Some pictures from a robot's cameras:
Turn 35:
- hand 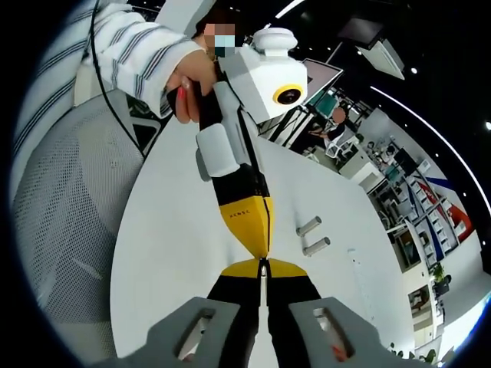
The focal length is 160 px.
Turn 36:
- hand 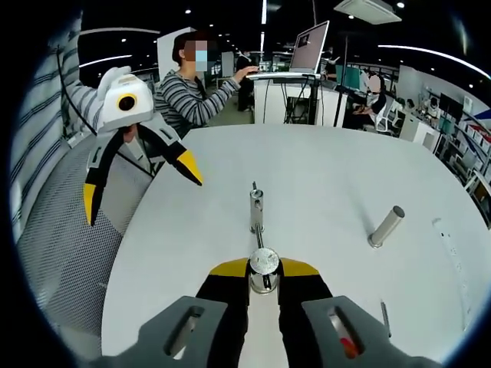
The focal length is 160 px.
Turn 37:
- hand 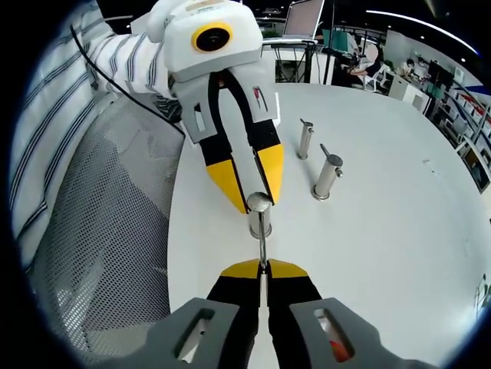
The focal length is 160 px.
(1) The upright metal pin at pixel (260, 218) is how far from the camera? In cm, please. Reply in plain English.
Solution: The camera is separated from the upright metal pin at pixel (260, 218) by 13.3 centimetres.
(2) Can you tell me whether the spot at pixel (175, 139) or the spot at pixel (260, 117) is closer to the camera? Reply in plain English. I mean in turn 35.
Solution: The spot at pixel (175, 139) and the spot at pixel (260, 117) differ in depth, and the closer of them is the spot at pixel (260, 117).
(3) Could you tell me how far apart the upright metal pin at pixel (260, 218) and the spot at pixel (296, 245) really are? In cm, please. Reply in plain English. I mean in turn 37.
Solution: As the crow flies, the upright metal pin at pixel (260, 218) to the spot at pixel (296, 245) is 7.3 centimetres.
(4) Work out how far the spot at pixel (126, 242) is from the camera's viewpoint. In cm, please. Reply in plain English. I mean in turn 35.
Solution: Looking through the camera, the spot at pixel (126, 242) is about 17.5 centimetres away.
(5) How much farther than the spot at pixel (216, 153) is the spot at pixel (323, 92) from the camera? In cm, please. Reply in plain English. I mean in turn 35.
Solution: Measured from the camera, the spot at pixel (323, 92) sits behind the spot at pixel (216, 153) by 137.1 centimetres.
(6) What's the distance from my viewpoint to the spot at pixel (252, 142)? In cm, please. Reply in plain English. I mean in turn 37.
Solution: The spot at pixel (252, 142) has a depth from the camera of 12.7 centimetres.
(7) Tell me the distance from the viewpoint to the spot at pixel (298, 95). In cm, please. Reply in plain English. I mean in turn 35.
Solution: The estimated depth of the spot at pixel (298, 95) from the camera is 12.8 centimetres.
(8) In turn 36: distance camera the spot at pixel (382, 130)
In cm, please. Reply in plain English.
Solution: The depth of the spot at pixel (382, 130) is 173.6 centimetres.
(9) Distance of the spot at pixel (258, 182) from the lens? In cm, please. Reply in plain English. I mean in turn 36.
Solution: The range from the camera to the spot at pixel (258, 182) is 27.9 centimetres.
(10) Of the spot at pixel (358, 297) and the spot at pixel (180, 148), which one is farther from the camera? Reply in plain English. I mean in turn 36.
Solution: Seen from the camera, of the spot at pixel (180, 148) and the spot at pixel (358, 297) the further one is the spot at pixel (180, 148).
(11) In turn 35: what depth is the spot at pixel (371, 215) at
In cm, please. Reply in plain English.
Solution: Relative to the camera, the spot at pixel (371, 215) sits at a depth of 75.5 centimetres.
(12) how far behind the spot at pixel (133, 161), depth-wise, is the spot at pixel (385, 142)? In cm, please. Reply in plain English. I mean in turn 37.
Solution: Depth-wise, the spot at pixel (385, 142) exceeds the spot at pixel (133, 161) by 8.3 centimetres.
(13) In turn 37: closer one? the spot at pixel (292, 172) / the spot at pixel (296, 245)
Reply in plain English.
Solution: Of the spot at pixel (292, 172) and the spot at pixel (296, 245), nearest the camera position is the spot at pixel (296, 245).
